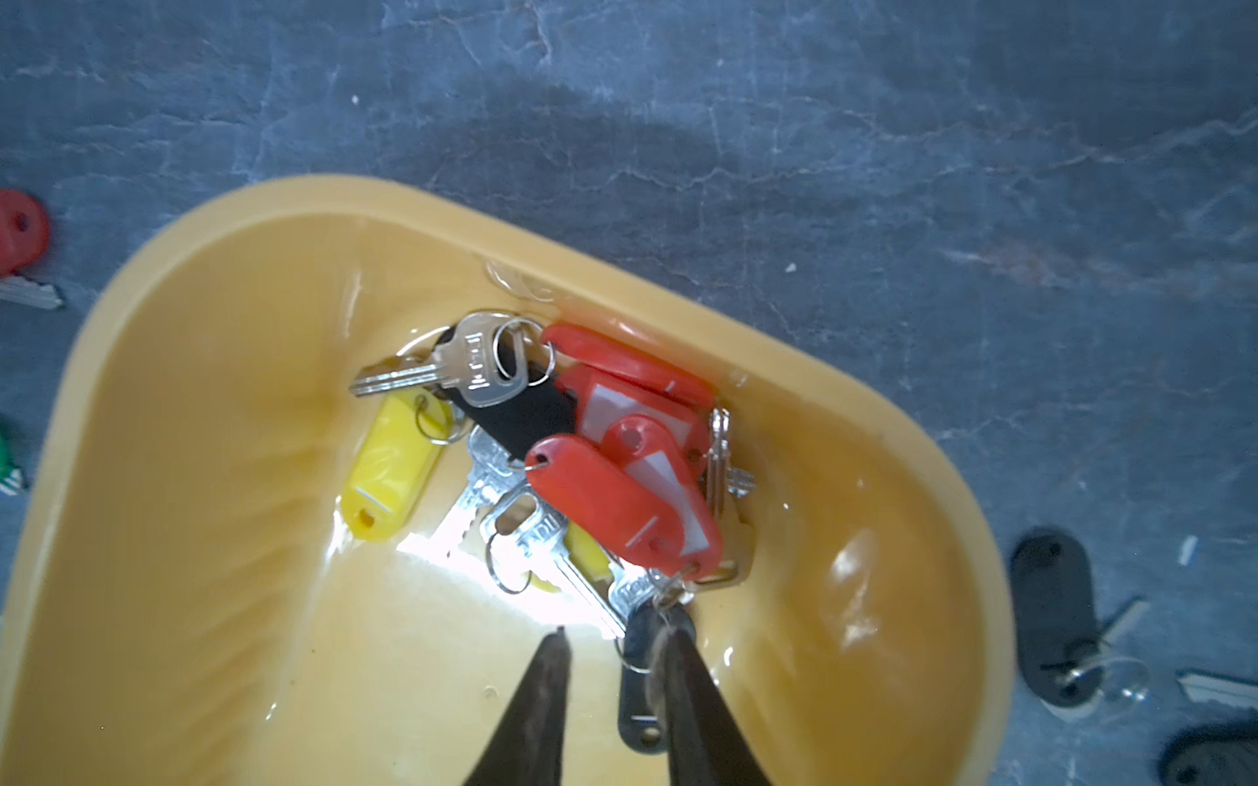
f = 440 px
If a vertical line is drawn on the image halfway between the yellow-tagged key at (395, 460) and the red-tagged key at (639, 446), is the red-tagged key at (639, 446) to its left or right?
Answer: Right.
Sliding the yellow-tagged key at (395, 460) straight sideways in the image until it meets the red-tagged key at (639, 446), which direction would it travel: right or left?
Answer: Right.
